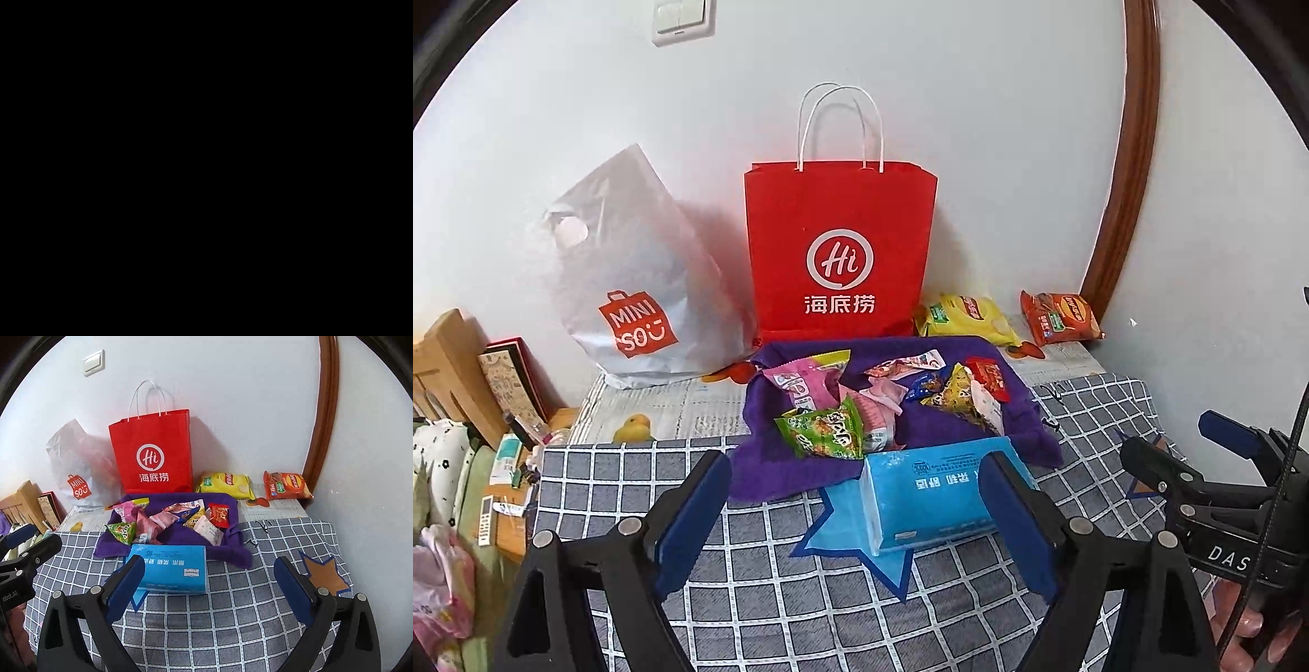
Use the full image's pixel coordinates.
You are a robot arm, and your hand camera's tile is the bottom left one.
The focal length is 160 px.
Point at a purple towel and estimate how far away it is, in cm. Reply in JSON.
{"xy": [165, 537], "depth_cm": 38.2}
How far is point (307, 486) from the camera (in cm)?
57.7
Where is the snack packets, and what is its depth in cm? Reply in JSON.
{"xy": [165, 521], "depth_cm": 39.3}
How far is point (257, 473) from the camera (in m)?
0.579
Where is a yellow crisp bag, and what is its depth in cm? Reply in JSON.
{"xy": [227, 484], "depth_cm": 50.6}
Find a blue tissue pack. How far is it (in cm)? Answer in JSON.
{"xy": [170, 568], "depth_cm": 26.0}
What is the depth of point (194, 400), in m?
0.395
